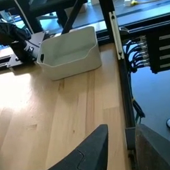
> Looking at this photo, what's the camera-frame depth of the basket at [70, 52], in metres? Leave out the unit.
0.711
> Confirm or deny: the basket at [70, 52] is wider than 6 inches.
yes
